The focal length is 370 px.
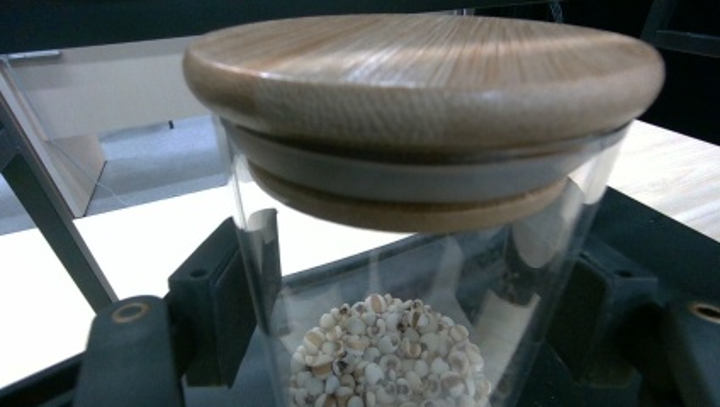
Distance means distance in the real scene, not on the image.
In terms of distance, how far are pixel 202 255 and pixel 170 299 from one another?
10 mm

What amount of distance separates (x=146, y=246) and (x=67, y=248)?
6.7 centimetres

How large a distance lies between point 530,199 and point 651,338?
0.041 m

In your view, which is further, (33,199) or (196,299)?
(33,199)

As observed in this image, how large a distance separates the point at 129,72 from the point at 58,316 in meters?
1.513

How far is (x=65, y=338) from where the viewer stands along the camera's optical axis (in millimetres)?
221

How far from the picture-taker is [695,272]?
0.774ft

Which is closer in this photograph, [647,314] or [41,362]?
[647,314]

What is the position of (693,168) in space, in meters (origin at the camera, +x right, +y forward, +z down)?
(0.333, 0.366, -0.035)

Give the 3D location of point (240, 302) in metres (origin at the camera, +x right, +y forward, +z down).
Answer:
(-0.025, 0.077, 0.021)

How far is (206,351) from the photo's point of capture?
0.236 feet

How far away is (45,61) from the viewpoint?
4.383ft

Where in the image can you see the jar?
(399,272)

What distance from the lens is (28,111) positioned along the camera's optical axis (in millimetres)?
1378

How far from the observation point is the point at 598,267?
7.3 centimetres

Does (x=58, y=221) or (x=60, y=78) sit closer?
(x=58, y=221)

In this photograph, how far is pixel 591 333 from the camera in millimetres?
73

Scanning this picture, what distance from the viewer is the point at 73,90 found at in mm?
1406
